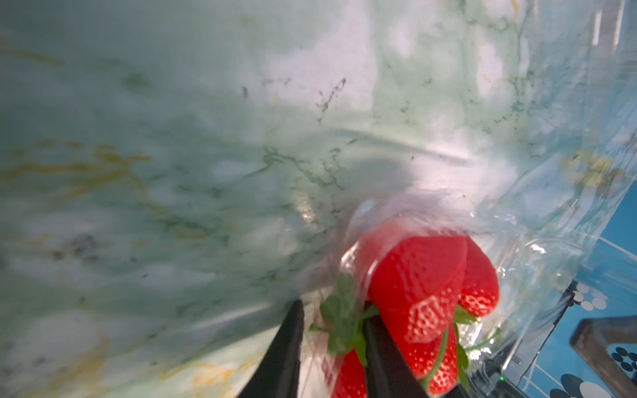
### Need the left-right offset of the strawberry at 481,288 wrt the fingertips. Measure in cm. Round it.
Right: 7 centimetres

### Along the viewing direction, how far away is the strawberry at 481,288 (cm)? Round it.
About 11 centimetres

